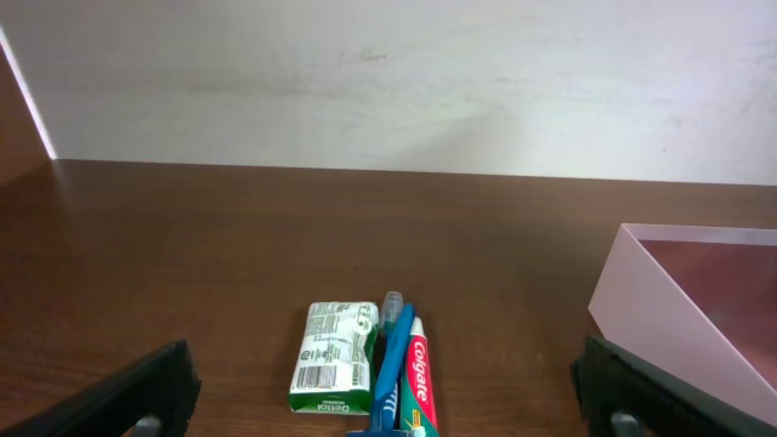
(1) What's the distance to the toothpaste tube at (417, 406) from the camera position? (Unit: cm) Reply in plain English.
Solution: 25.0 cm, roughly.
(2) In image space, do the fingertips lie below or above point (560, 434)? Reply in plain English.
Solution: The fingertips appear above point (560, 434) in the shot.
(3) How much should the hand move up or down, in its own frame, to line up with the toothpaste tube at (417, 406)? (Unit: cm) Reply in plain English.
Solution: I'd say 14.4 cm down.
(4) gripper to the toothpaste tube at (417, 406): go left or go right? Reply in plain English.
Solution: Right for the toothpaste tube at (417, 406).
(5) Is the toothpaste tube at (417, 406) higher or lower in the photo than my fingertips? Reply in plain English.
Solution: The toothpaste tube at (417, 406) is lower in the photo.
